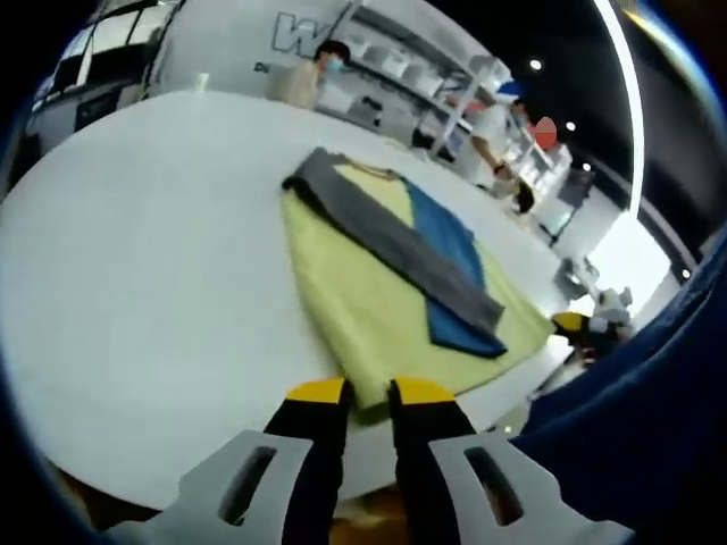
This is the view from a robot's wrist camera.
more remote of point (374, 74) and the person at (324, 68):
point (374, 74)
the blue panel at (449, 244) observed depth:
343 mm
camera range to point (309, 78):
1067 mm
larger camera distance point (235, 152) or the yellow garment at (364, 308):
point (235, 152)
true distance the yellow garment at (364, 308) to the person at (324, 68):
1660 mm
camera range to point (481, 98):
2283 mm
